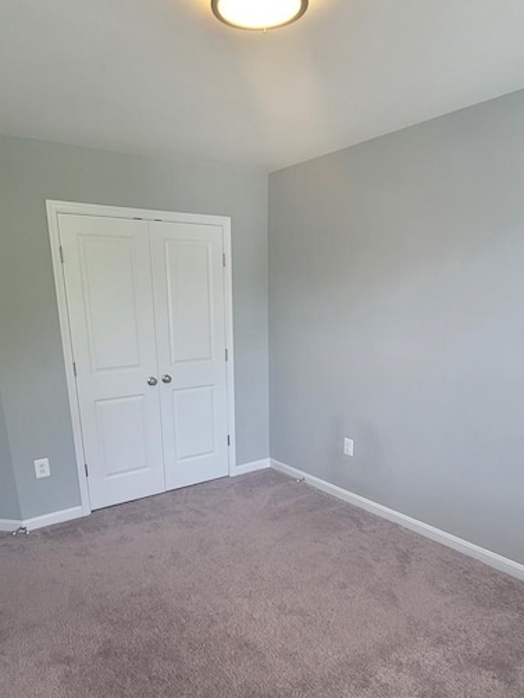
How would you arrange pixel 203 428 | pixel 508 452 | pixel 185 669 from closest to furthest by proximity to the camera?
pixel 185 669 < pixel 508 452 < pixel 203 428

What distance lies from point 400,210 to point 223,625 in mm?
2548

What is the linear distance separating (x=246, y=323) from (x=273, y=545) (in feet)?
6.17

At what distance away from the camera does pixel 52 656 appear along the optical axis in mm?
1870

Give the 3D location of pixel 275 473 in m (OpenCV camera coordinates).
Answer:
(0.12, 1.13, 4.12)

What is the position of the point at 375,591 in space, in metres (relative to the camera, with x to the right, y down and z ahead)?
(0.60, 1.29, 2.36)

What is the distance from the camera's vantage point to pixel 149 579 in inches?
98.0

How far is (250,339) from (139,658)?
2.67m

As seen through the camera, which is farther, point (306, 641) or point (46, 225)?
point (46, 225)

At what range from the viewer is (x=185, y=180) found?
369 cm

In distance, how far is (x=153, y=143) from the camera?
3255 millimetres

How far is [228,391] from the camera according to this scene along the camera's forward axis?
3.99 m

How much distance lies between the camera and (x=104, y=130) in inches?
116

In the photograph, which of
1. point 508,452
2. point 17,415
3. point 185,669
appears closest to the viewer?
point 185,669

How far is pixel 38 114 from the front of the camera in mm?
2681

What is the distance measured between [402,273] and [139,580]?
2398 mm

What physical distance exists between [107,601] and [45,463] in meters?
1.21

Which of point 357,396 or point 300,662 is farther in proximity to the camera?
point 357,396

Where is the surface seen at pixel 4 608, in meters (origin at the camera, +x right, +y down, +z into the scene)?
(-1.32, 1.33, 2.22)

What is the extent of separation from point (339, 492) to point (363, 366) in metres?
1.00

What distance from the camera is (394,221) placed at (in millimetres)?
3147

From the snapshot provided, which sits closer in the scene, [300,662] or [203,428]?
[300,662]

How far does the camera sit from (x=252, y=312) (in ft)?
13.4
